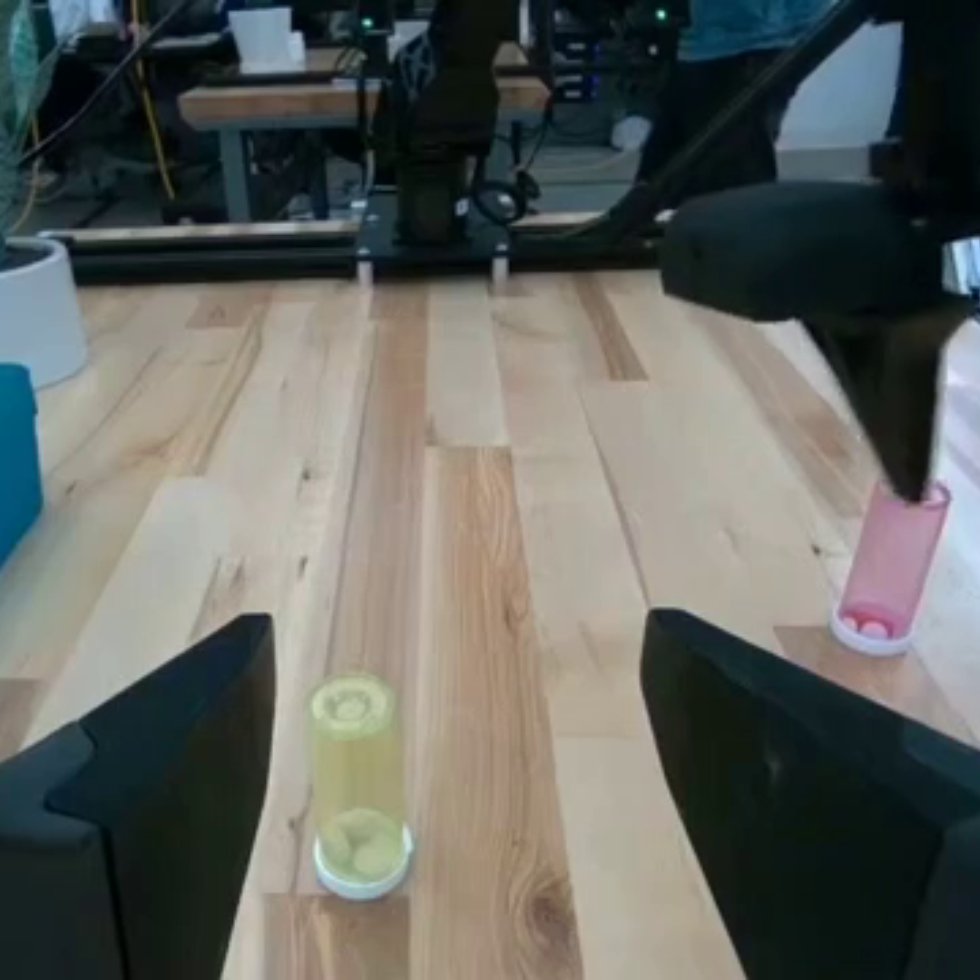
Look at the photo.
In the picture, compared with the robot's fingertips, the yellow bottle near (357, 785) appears lower.
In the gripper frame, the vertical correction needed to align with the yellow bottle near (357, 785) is 8.9 cm down.
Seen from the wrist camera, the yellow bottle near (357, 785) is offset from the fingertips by 1.8 cm left.
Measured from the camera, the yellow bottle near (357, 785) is 22.4 cm away.
